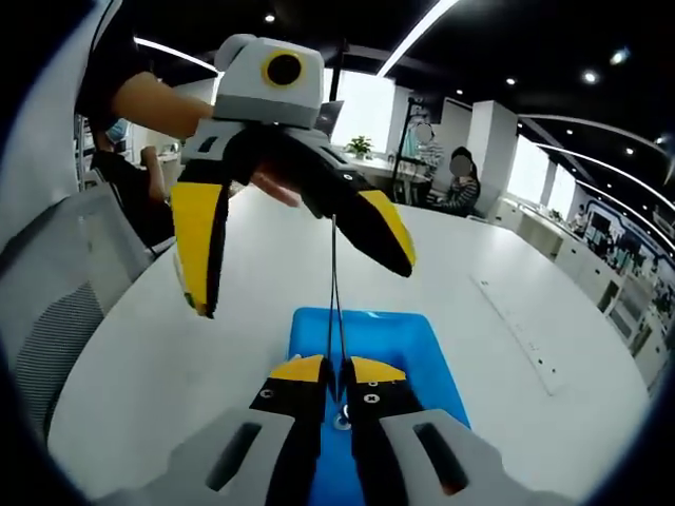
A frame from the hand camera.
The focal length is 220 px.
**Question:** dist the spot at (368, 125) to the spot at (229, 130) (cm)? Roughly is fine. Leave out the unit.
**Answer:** 449

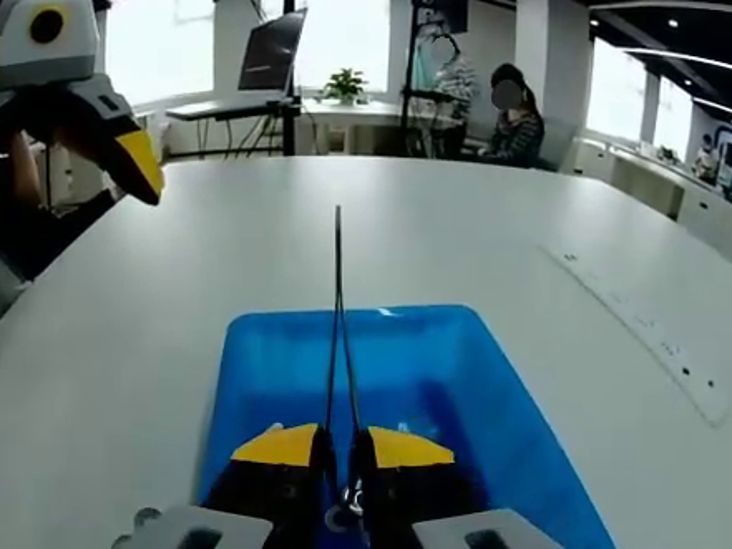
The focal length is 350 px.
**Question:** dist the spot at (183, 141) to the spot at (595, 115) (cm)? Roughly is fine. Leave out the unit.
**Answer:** 576

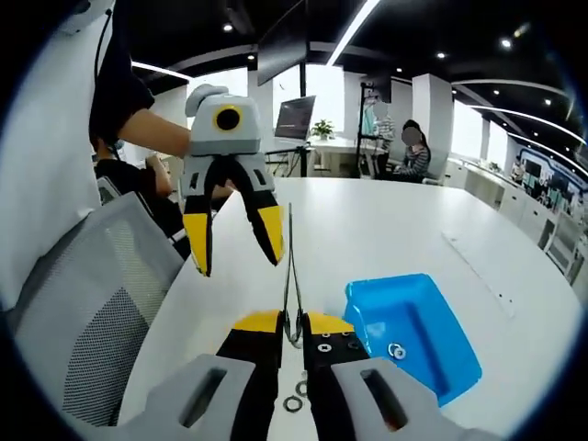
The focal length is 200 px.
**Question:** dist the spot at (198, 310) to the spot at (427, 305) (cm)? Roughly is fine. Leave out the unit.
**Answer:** 30

